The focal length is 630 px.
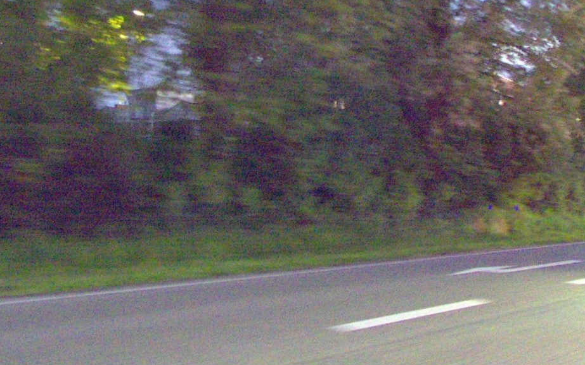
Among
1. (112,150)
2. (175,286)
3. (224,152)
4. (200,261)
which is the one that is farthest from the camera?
(224,152)

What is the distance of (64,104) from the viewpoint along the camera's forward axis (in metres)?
12.8

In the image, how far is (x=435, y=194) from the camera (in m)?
22.0

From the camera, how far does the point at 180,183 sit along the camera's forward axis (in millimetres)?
14861

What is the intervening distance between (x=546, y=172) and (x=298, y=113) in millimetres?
10640

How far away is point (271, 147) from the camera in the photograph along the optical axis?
18.2 meters

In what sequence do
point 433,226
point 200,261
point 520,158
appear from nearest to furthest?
point 200,261
point 433,226
point 520,158

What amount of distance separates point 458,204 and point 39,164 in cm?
1590

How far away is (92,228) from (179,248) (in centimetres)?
186

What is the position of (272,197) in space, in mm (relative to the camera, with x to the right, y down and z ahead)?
(-578, 408, 17598)

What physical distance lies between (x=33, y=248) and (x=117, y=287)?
2.91 meters

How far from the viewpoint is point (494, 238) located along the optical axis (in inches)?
782

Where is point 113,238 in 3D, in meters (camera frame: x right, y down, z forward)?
(-3.66, 1.10, 12.63)

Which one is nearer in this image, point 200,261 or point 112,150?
point 200,261

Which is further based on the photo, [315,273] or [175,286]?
[315,273]

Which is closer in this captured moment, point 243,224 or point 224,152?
point 243,224

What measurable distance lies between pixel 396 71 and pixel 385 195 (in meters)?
4.69

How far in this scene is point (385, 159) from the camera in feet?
70.0

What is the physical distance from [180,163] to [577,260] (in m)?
9.14

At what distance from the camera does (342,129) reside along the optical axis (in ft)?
62.7

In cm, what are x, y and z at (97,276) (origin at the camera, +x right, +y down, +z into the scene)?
(-320, 149, 1014)

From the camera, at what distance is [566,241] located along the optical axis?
1885 cm

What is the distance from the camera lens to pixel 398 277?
10753 millimetres
